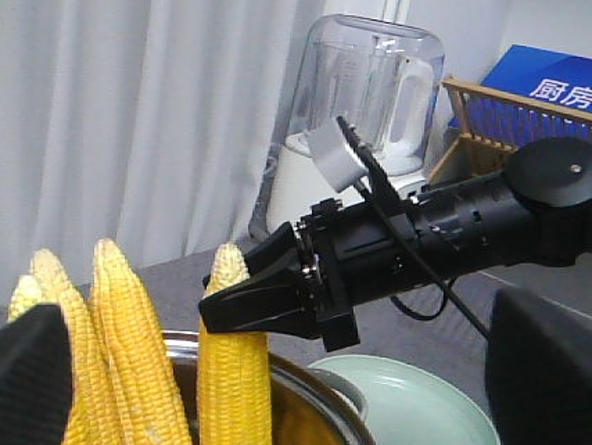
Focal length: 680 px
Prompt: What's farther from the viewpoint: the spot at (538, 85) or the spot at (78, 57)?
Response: The spot at (538, 85).

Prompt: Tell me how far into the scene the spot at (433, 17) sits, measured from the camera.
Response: 1276 mm.

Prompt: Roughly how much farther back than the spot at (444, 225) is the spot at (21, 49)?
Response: 266 mm.

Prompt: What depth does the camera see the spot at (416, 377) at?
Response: 746 mm.

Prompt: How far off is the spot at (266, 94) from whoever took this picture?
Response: 976 mm.

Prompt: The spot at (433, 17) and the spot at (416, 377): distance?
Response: 775 mm.

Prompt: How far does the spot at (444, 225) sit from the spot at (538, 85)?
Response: 1218 mm.

